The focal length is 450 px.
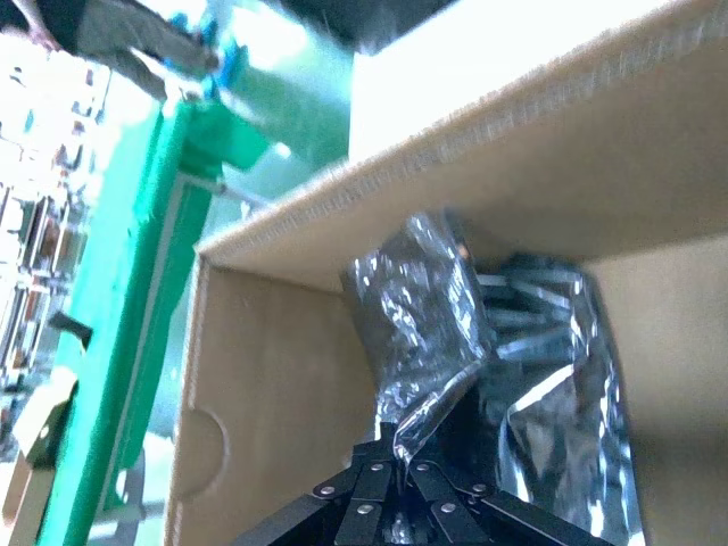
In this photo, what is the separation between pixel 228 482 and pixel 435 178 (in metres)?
0.21

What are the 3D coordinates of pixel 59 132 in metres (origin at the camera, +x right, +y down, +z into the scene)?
(-3.941, -1.806, 5.752)

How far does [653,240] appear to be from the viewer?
8.61 inches

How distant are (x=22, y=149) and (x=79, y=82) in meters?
1.13

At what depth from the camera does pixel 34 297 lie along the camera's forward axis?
5522 mm

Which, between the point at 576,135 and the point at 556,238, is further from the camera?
the point at 556,238

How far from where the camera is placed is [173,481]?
0.24m

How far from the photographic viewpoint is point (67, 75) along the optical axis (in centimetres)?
571.4

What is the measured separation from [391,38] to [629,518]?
42.1 centimetres

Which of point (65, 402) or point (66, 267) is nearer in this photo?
point (65, 402)

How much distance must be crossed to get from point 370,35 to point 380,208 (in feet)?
1.03

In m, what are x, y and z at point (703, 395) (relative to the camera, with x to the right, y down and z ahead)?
(0.158, 0.058, 0.204)

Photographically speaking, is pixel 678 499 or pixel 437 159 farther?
pixel 678 499

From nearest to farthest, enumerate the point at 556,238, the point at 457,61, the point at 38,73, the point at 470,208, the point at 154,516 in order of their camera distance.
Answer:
1. the point at 470,208
2. the point at 556,238
3. the point at 457,61
4. the point at 154,516
5. the point at 38,73

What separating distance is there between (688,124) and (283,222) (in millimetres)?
158

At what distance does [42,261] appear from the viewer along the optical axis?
5.57 metres

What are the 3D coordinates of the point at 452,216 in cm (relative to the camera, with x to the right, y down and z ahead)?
(3.8, -2.3, 18.8)

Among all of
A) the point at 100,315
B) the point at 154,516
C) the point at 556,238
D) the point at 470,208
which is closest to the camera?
the point at 470,208

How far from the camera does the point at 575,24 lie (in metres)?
0.30

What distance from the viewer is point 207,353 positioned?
26.1 centimetres

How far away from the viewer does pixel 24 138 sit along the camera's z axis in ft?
18.16

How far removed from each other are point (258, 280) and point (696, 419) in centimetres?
24.7

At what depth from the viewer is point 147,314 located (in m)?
0.99
